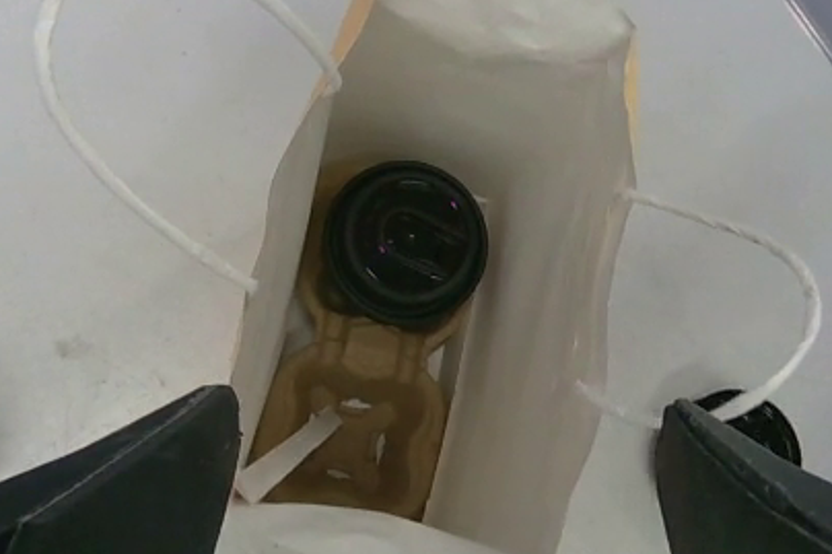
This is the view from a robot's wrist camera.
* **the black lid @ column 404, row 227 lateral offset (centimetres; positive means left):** 3.4
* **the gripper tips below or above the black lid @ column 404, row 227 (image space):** below
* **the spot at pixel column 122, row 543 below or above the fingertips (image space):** below
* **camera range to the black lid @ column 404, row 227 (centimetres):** 42.8
